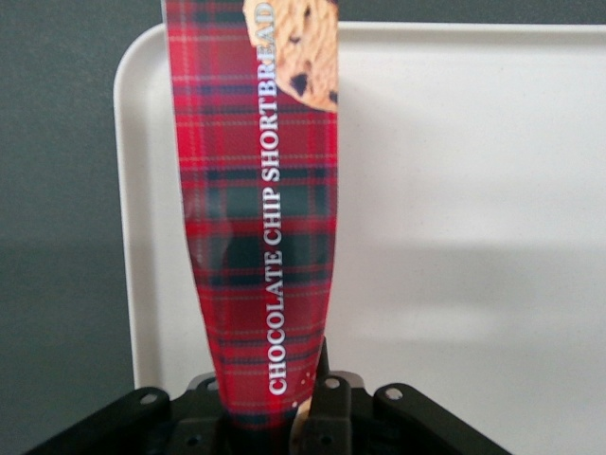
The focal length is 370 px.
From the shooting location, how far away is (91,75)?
0.178 metres

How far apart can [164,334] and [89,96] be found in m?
0.127

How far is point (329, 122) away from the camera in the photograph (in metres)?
0.081

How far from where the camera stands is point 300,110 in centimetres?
8.0

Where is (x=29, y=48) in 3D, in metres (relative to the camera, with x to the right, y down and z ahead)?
(-0.132, -0.088, 0.176)

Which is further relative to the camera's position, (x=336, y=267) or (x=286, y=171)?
(x=336, y=267)

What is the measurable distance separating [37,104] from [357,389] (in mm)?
197

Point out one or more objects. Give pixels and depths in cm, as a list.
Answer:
- red cookie box (260, 218): 8.7 cm

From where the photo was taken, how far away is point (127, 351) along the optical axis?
201 mm

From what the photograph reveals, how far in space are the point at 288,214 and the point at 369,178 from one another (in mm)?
108

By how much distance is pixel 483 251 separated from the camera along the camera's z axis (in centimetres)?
19.3

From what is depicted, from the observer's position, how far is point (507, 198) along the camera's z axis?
188mm

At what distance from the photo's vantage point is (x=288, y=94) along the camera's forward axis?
79 mm

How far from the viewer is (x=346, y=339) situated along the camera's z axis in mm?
200

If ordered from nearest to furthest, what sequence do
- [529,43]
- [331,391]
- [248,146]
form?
[248,146], [331,391], [529,43]

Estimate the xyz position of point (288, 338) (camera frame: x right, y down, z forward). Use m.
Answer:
(-0.004, 0.027, 0.094)

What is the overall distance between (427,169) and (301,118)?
0.402 ft

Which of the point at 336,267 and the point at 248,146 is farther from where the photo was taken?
the point at 336,267
